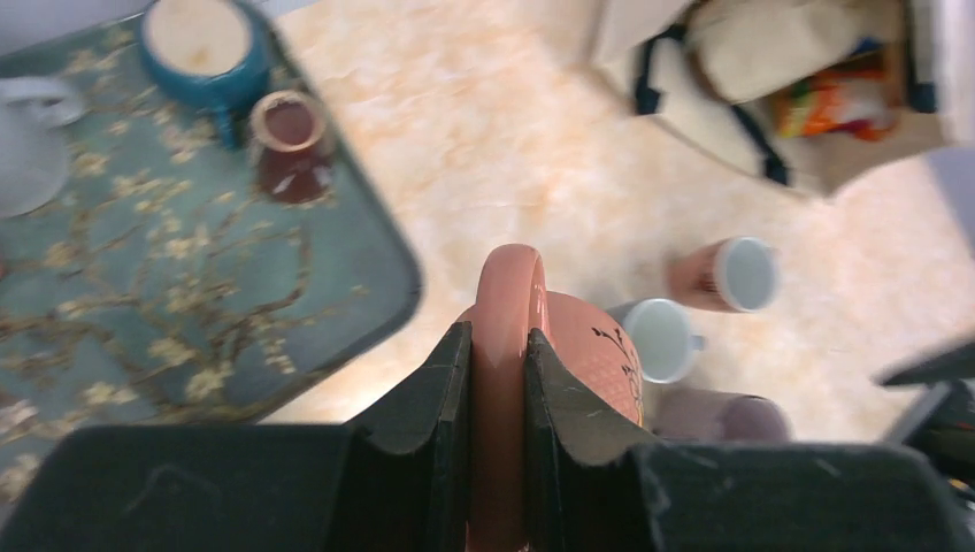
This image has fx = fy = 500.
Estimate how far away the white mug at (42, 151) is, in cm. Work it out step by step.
Physical size: about 8.6 cm
Opposite edges: (42, 77), (42, 205)
Size in pixels = 205 - 77 = 128 px
Distance from the camera = focal length * physical size / size in pixels = 500 * 8.6 / 128 = 33.6 cm
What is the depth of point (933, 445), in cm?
58.7
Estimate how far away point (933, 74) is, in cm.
40.2
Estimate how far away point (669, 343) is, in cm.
42.4
